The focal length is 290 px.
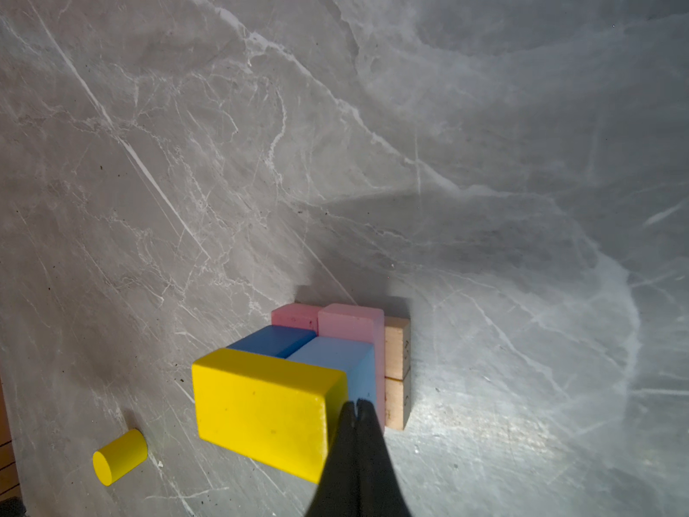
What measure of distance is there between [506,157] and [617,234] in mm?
50

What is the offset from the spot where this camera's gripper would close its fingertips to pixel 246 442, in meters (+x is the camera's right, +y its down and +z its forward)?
(-0.038, 0.013, 0.011)

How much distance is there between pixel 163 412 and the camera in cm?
27.0

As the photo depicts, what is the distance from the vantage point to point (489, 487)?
142 millimetres

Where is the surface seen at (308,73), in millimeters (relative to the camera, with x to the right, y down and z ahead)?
(-20, -97, 160)

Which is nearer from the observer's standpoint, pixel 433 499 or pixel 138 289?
pixel 433 499

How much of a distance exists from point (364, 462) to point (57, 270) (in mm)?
418

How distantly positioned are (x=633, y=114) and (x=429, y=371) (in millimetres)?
130

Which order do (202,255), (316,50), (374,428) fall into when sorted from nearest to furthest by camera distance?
(374,428), (316,50), (202,255)

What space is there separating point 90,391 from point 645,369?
0.46 metres

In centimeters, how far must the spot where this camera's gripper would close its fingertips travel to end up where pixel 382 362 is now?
4.6

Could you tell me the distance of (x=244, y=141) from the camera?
18.8 cm

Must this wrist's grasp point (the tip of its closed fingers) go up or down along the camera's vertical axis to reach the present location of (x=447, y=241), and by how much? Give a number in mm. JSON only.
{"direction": "up", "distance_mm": 56}

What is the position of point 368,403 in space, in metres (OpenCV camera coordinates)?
(0.008, 0.041, 0.089)

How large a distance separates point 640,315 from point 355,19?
6.94 inches

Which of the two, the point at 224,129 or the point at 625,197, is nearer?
the point at 625,197

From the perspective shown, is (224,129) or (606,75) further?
(224,129)

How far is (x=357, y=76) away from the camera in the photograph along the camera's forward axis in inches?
5.79

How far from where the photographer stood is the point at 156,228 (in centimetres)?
24.2

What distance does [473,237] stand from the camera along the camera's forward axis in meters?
0.13

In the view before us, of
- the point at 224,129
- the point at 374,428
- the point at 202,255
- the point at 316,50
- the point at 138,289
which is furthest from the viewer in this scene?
the point at 138,289

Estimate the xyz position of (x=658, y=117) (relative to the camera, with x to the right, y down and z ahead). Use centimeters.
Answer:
(11.3, -4.7, 9.7)

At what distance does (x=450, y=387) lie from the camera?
5.71 inches

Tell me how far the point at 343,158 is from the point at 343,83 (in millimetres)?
36

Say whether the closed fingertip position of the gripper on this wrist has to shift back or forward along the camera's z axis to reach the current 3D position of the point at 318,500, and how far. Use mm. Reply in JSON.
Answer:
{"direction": "back", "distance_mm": 35}

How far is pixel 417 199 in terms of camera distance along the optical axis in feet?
0.46

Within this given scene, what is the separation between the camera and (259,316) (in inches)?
7.90
